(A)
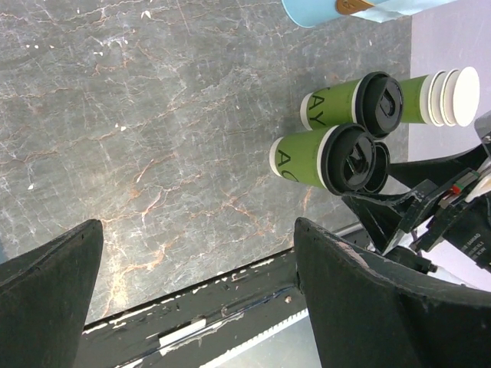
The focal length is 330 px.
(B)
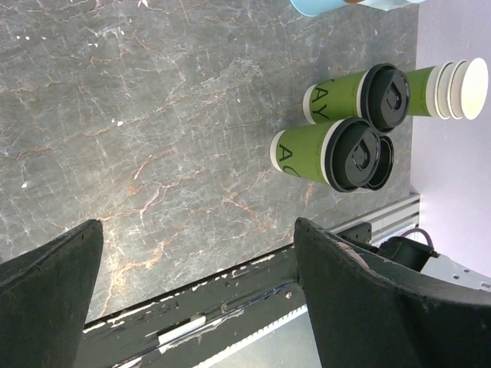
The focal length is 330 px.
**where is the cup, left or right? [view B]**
Right.

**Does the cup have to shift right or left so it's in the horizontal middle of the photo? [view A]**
Left.

